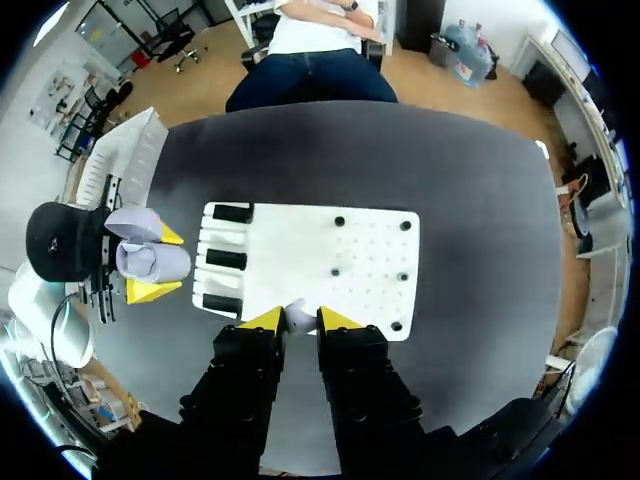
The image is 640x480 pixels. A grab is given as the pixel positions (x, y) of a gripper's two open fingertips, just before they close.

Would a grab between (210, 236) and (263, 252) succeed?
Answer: No

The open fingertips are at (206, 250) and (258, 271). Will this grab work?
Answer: Yes

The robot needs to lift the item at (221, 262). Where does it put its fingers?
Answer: [[228, 275], [232, 244]]

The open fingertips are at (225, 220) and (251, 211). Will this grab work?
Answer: No

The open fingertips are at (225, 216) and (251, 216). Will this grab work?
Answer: No

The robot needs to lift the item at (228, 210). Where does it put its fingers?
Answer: [[236, 231], [239, 201]]

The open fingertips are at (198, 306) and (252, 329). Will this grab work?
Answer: No

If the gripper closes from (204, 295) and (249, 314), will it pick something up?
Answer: Yes

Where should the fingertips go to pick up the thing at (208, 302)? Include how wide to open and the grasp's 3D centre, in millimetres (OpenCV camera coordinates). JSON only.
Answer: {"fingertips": [[223, 318], [227, 287]], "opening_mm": 43, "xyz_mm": [-109, 93, 256]}

